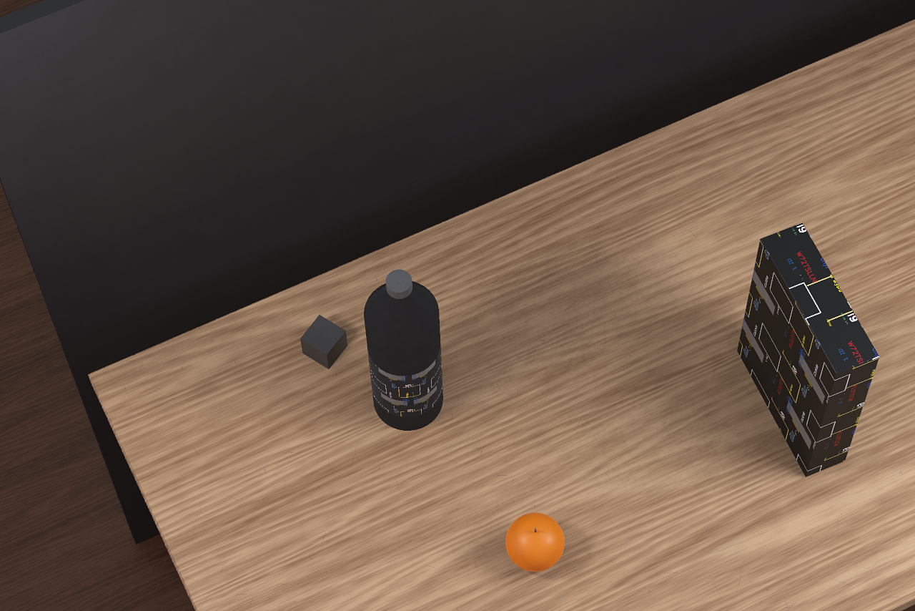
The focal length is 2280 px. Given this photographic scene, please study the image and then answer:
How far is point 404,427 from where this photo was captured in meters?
2.844

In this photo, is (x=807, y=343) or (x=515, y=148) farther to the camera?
(x=515, y=148)

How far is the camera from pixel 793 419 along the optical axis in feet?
9.100

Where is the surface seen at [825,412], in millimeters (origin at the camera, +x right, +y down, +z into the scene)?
(427, 124, 2649)

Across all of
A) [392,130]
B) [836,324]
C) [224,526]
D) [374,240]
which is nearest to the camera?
[836,324]

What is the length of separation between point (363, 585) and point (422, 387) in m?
0.249

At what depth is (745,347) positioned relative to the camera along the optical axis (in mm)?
2857

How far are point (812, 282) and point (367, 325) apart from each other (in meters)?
0.516

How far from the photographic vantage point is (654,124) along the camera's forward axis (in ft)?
10.834

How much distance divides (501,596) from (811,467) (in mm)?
412

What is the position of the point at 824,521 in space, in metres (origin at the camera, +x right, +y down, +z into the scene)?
(0.448, 0.263, 2.787)

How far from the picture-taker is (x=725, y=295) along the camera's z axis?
2.935 metres

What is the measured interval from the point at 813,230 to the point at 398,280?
657 mm

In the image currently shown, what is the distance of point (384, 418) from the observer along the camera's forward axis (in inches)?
111.96

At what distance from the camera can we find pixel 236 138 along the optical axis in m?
2.829

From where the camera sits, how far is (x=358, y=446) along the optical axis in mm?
2843

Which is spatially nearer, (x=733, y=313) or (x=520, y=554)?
(x=520, y=554)
